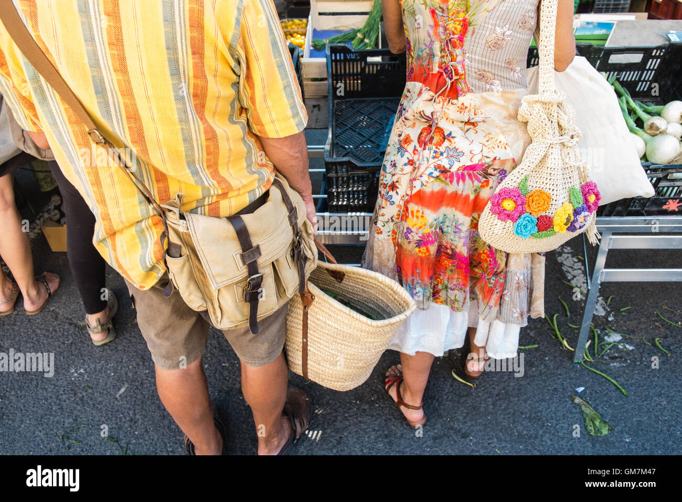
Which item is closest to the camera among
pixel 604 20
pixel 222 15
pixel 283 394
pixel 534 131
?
pixel 222 15

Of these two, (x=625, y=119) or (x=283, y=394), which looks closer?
(x=283, y=394)

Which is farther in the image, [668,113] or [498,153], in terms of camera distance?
[668,113]

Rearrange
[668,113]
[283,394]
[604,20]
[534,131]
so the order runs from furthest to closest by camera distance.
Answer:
1. [604,20]
2. [668,113]
3. [283,394]
4. [534,131]

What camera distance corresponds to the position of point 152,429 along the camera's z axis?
219cm

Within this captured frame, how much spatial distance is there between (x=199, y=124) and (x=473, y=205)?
0.97 meters

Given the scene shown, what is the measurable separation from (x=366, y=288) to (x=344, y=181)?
19.5 inches

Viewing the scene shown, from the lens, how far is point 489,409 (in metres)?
2.25

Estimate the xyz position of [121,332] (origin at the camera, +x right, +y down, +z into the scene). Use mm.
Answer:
(-1212, 447, 2602)

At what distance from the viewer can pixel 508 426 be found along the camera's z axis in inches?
86.0

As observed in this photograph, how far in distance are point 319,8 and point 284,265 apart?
7.43 feet

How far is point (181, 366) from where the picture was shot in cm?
156

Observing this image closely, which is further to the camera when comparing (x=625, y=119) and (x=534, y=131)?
(x=625, y=119)

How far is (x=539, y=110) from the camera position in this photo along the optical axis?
143 cm

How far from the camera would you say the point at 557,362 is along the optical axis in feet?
8.00

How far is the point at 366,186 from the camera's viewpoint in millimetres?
2004

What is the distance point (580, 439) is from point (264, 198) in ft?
5.97

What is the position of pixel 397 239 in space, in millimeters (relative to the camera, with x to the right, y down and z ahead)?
(215, -43, 1781)

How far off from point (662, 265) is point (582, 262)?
50 centimetres

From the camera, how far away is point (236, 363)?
248 cm

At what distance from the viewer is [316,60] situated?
2.45m

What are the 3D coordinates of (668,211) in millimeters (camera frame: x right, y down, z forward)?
(1464, -177, 2109)

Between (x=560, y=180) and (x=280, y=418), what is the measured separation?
4.79ft
